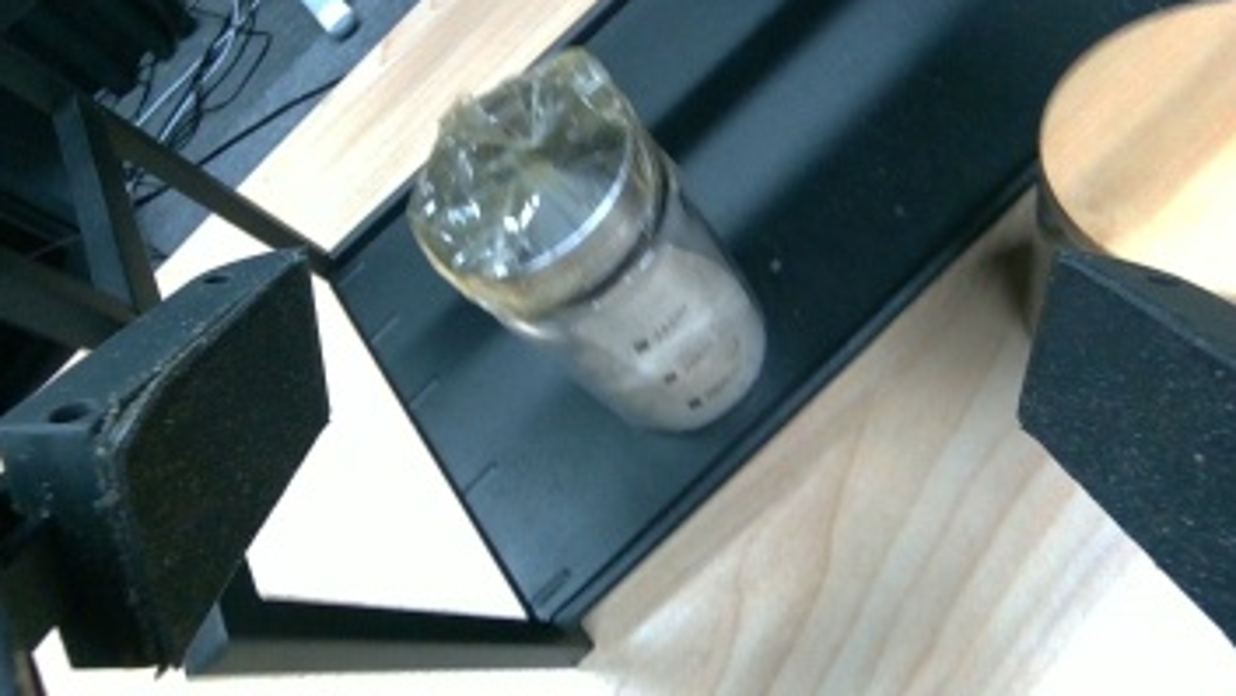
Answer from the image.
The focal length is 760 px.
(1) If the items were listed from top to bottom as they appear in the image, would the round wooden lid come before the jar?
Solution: yes
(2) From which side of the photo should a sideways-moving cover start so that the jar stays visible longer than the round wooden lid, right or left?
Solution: right
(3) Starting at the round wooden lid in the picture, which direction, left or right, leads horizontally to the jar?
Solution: left
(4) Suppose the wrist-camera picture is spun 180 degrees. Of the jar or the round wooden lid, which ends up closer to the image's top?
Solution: the jar
